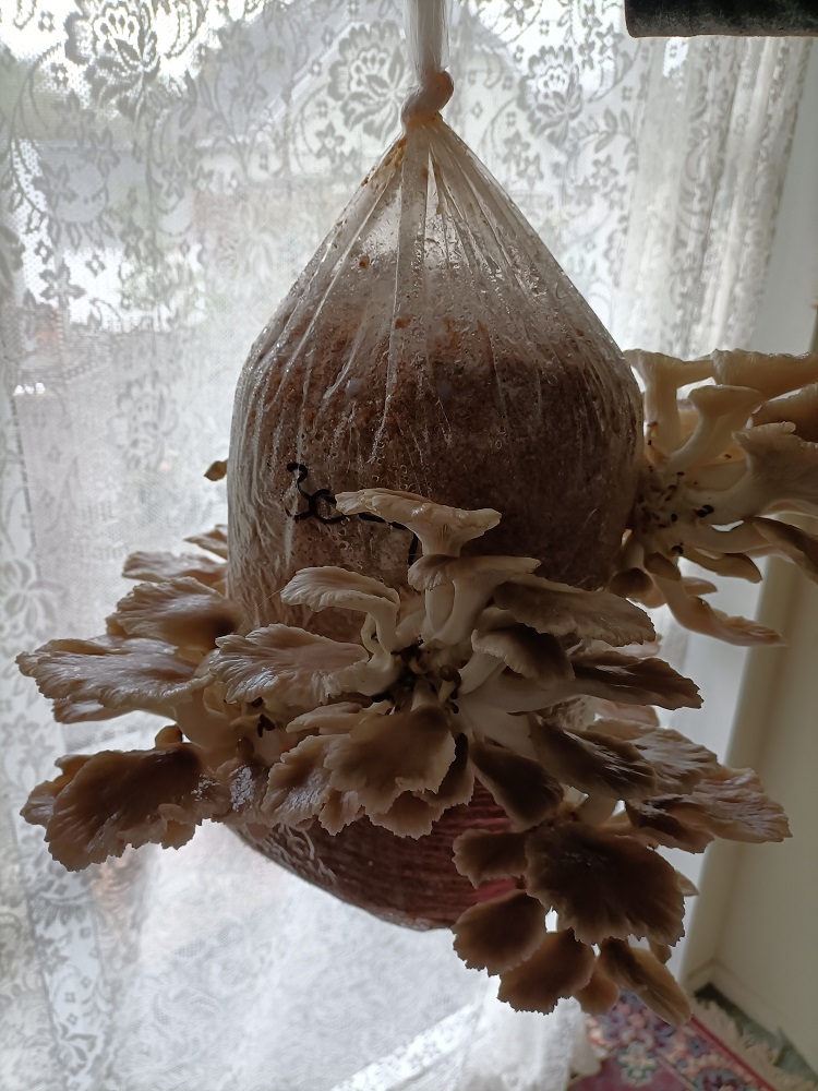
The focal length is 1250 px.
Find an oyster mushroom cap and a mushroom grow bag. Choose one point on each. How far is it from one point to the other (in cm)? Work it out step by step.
Oyster mushroom cap: at (113, 672), depth: about 57.6 cm
Mushroom grow bag: at (430, 422), depth: about 57.6 cm
Offset across the image: about 18.6 cm
Depth offset = 57.6 - 57.6 = 0.0 cm
Total distance = sqrt(offset across the image^2 + depth offset^2) = sqrt(18.6^2 + 0.0^2) = 18.6 cm
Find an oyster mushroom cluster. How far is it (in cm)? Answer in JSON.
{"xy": [417, 740], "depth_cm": 51.7}
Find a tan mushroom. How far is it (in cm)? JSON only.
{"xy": [131, 804], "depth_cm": 56.8}
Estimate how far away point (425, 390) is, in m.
0.58
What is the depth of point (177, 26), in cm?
79.7
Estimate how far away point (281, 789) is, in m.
0.53
